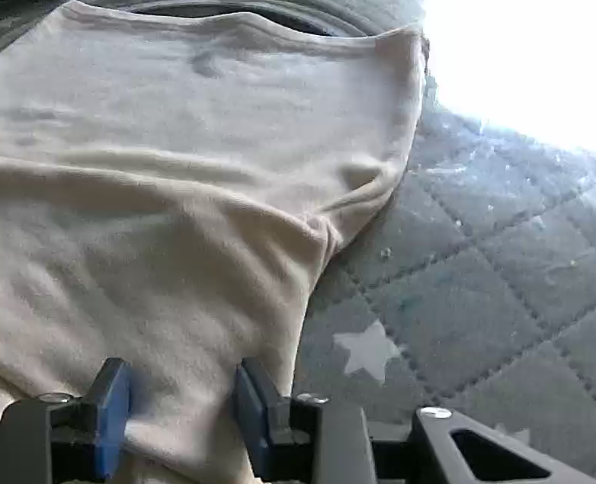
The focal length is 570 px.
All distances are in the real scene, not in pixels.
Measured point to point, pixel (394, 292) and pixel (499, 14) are 31.9 centimetres apart.
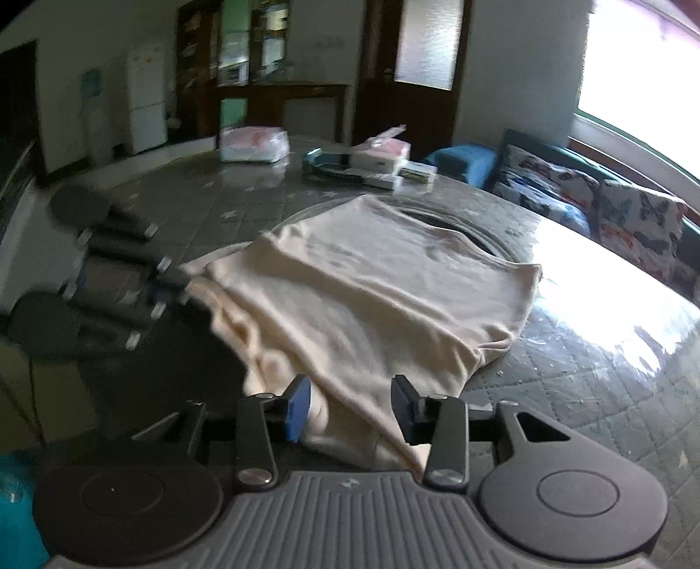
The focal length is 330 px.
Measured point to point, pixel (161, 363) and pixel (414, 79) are 284.9 centimetres apart.
